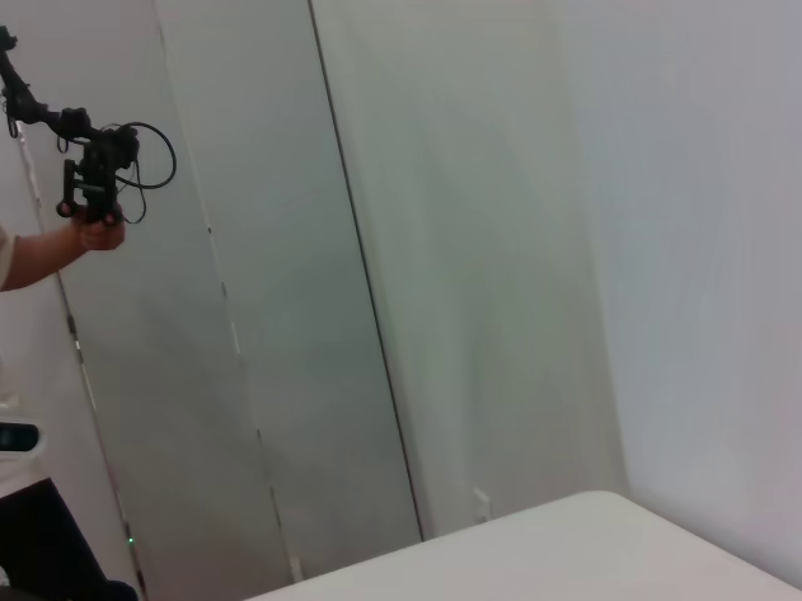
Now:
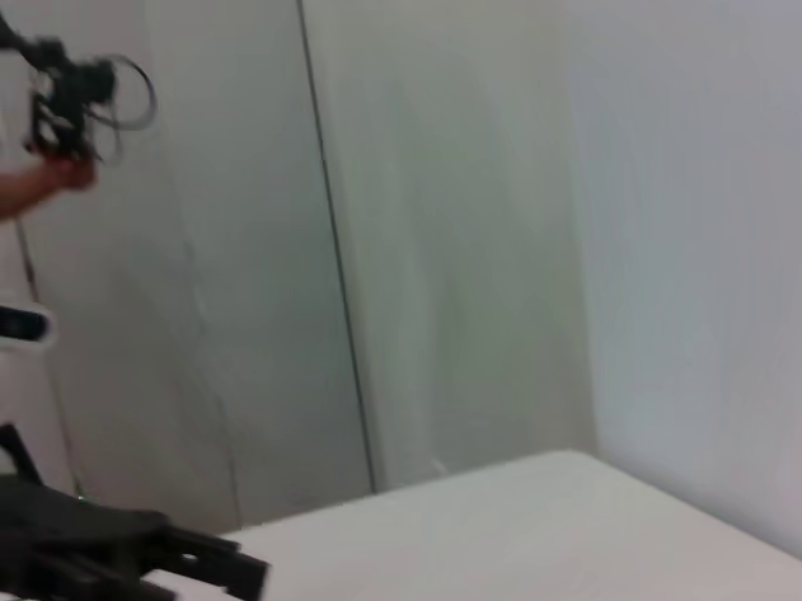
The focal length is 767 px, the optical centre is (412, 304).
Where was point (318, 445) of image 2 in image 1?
[358, 479]
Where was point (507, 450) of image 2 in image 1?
[543, 486]
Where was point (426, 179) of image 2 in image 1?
[446, 216]
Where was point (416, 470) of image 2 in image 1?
[455, 503]
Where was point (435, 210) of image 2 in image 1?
[456, 246]
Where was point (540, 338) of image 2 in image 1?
[567, 374]
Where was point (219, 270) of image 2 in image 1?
[252, 310]
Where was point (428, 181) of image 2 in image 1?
[448, 218]
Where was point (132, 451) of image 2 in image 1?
[177, 493]
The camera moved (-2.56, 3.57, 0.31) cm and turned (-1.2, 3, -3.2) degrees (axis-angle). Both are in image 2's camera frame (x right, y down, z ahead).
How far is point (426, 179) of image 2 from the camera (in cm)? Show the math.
Same point in image 1: (446, 216)
Lens distortion: small
Corrected for the turn = (446, 216) rotated by (1.2, -3, 3.2) degrees = (411, 201)
Shift in y = 201 − 179 = 22 px
Pixels from centre = 201 − 304 = -103 px
Depth = (focal length × move down − pixels from centre × move ahead) ÷ shift = (767 × 3.57 − (-103) × 0.31) ÷ 22 = (2738.19 − (-31.93)) ÷ 22 = 2770.12 ÷ 22 = 125.9 cm
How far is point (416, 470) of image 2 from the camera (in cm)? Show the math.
Same point in image 1: (455, 503)
Lens distortion: small
Corrected for the turn = (455, 503) rotated by (1.2, -3, 3.2) degrees = (404, 487)
Shift in y = 487 − 470 = 17 px
Pixels from centre = 487 − 304 = 183 px
Depth = (focal length × move down − pixels from centre × move ahead) ÷ shift = (767 × 3.57 − 183 × 0.31) ÷ 17 = (2738.19 − 56.73) ÷ 17 = 2681.46 ÷ 17 = 157.7 cm
